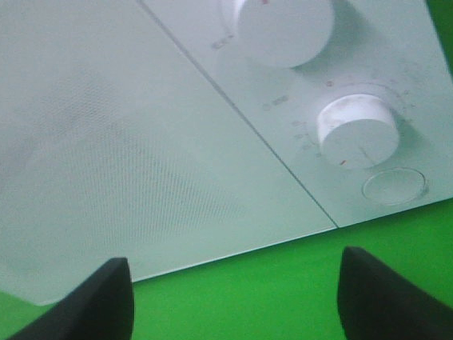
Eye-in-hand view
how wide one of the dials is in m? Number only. 0.036
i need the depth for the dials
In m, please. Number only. 0.188
